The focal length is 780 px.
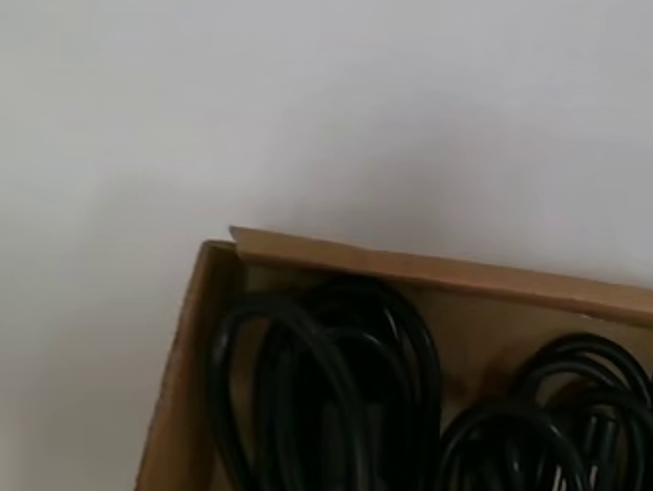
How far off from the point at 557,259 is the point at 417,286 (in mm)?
56

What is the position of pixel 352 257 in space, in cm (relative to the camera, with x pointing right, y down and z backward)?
(0.8, 0.3, -22.4)

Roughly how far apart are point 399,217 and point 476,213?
0.090ft

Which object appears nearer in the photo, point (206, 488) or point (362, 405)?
point (362, 405)

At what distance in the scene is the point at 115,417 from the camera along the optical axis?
26.6 cm

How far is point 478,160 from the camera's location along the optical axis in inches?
10.65

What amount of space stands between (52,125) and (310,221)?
0.090 m

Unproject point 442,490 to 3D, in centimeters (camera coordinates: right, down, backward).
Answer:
(3.5, 7.3, -22.6)

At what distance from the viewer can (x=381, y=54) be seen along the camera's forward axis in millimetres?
272

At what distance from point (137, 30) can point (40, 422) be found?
0.133m

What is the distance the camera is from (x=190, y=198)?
270 millimetres

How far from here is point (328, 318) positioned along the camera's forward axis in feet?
0.800

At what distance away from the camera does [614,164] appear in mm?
271

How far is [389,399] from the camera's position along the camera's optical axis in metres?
0.235

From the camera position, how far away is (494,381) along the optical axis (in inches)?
10.48

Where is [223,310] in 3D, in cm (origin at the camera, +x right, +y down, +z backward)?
(-3.0, 2.0, -24.2)

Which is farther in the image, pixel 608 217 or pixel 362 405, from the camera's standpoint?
pixel 608 217

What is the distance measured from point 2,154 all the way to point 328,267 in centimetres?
11.8

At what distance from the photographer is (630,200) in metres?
0.270

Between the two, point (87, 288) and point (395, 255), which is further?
point (87, 288)

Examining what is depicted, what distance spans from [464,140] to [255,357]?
10.4cm
